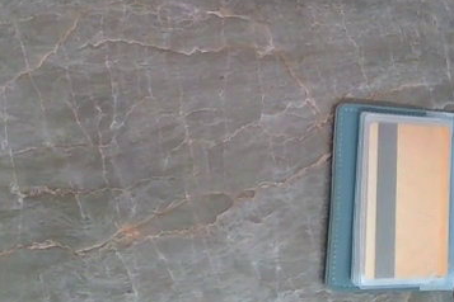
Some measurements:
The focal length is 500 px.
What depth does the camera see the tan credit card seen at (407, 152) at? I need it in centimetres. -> about 28.4cm
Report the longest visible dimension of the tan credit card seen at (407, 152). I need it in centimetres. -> about 8.7cm
